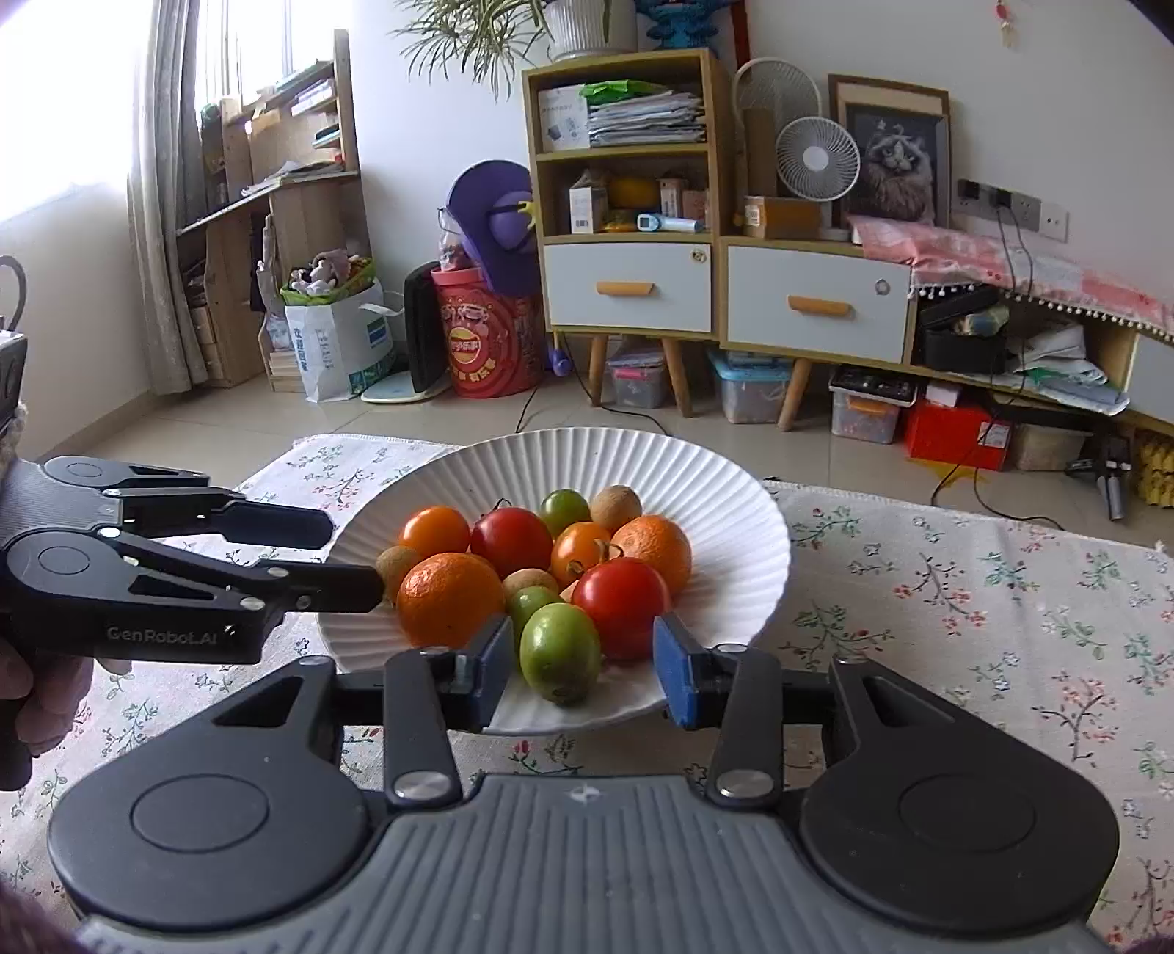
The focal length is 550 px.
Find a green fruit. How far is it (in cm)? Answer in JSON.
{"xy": [560, 641], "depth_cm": 16.0}
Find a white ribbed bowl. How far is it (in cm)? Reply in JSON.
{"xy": [731, 521], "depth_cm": 24.1}
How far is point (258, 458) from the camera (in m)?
1.215
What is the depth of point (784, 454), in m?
1.005
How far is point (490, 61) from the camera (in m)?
0.966
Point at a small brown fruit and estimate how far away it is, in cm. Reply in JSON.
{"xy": [617, 505], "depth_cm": 25.3}
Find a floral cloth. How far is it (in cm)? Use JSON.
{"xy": [1041, 630], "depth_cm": 19.3}
